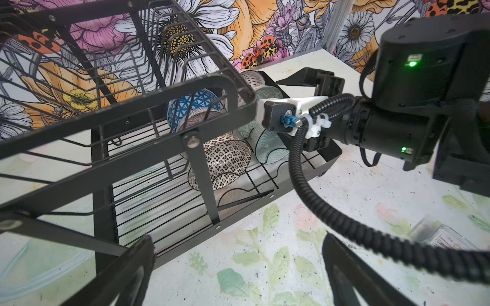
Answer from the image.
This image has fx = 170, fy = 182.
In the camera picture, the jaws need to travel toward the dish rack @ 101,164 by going up.
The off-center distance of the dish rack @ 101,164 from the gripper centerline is 7.3 centimetres left.
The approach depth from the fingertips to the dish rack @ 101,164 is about 1.9 centimetres.
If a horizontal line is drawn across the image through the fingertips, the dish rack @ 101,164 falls above it.
